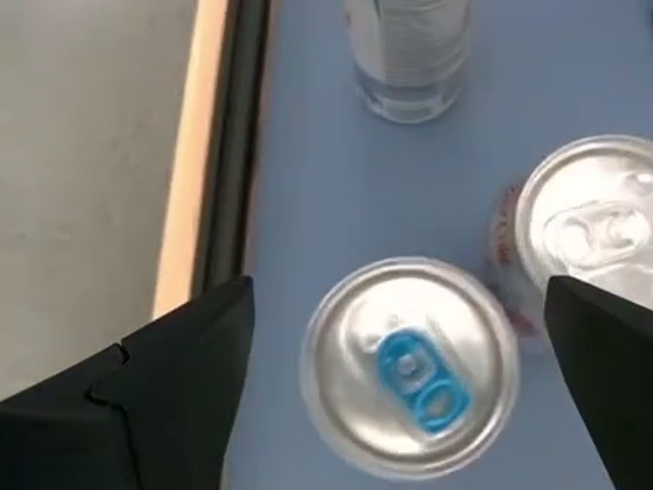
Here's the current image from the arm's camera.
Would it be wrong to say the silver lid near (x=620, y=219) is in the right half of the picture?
No.
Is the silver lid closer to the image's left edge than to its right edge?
No.
